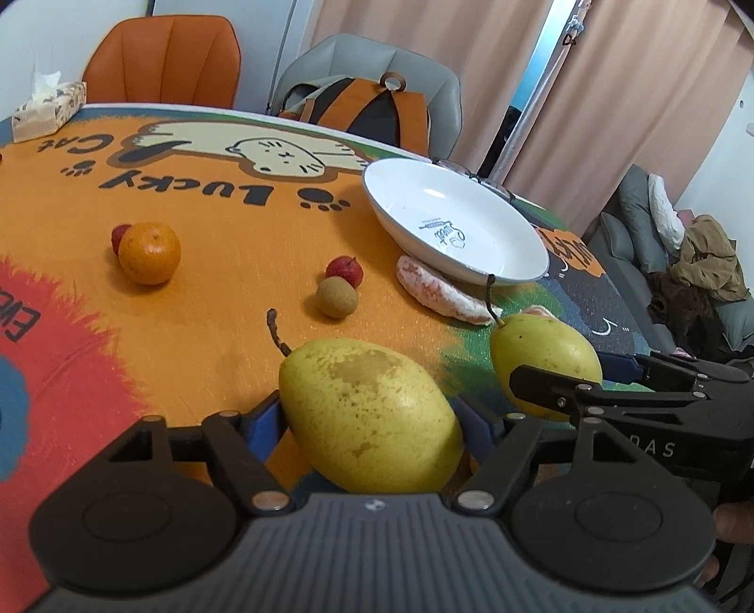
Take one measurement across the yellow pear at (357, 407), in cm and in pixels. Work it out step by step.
Actual size ≈ 5.4 cm
Opposite edges: (332, 482), (379, 345)
Size in pixels = √((379 - 332)² + (482 - 345)²) = 145 px
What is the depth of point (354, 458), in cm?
10.9
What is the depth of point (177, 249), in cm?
19.7
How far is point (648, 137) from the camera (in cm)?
137.5
